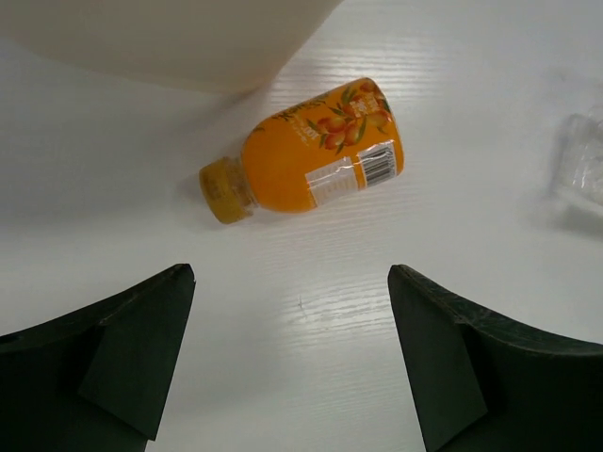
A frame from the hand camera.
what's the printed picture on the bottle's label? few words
Round fruits with green leaves
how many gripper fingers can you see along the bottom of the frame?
There are two gripper fingers in view.
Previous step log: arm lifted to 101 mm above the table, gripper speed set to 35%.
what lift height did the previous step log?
101 mm above the table
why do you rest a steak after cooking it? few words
So the juices redistribute
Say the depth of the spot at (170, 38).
22.1 centimeters
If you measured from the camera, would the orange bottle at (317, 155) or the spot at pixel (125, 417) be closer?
The spot at pixel (125, 417)
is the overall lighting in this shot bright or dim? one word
Dim
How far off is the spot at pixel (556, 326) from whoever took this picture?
33.8 centimeters
